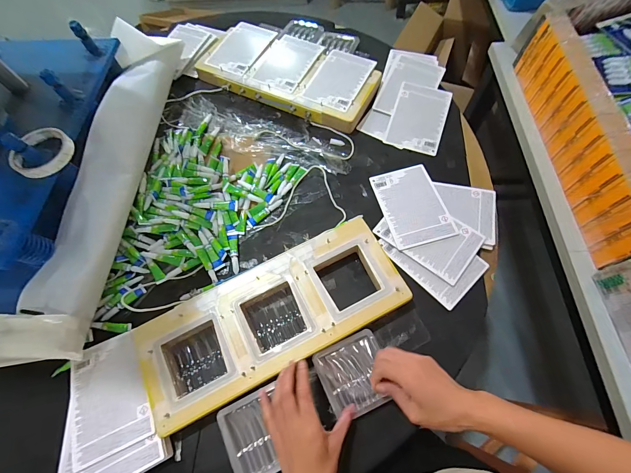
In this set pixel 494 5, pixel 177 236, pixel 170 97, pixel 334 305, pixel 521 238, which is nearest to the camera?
pixel 334 305

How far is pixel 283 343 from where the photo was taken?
0.457 metres

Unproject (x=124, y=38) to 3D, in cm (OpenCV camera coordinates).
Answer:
(-39.5, -41.0, 61.2)

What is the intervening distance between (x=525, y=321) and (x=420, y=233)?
990mm

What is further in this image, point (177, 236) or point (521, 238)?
point (521, 238)

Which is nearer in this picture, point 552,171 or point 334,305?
point 334,305

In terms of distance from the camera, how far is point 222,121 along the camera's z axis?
2.253 ft

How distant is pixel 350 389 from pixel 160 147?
61.6 cm

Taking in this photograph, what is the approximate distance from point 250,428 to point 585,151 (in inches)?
28.45

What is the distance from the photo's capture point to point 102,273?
502 mm

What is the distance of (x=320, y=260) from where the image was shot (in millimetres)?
508

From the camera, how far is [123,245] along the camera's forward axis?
0.555 meters

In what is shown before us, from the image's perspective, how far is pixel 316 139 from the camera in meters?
0.654

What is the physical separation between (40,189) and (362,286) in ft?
1.782

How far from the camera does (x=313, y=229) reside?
0.570 metres

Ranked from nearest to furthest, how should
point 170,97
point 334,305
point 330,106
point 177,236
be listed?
point 334,305 < point 177,236 < point 330,106 < point 170,97

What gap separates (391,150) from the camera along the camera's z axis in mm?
636

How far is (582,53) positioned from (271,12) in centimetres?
229.4

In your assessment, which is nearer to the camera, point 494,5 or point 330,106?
point 330,106

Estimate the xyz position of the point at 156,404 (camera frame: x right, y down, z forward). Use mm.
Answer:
(-233, 247, 434)

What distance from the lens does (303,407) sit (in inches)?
15.08

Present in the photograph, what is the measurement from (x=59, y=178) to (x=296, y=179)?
1.325 feet

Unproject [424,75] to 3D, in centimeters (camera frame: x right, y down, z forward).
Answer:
(25.2, -37.1, 68.3)
